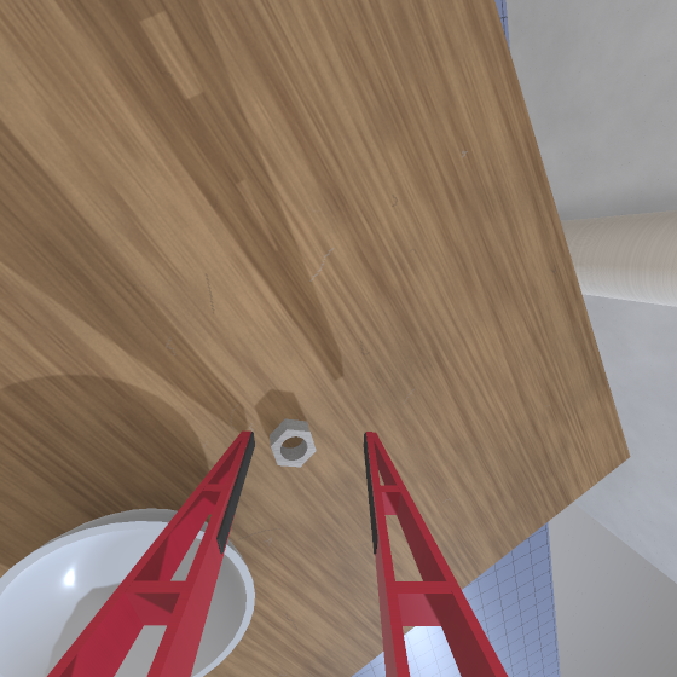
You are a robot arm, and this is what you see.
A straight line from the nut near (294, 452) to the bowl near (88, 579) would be 9.1 cm long.
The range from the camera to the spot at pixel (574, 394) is 17.0 cm.
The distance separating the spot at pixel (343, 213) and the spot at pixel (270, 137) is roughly 3.4 cm.
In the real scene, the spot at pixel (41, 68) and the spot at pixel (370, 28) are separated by 9.5 cm, point to point.
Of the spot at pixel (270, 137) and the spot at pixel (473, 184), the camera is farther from the spot at pixel (473, 184).
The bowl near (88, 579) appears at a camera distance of 12.3 cm.
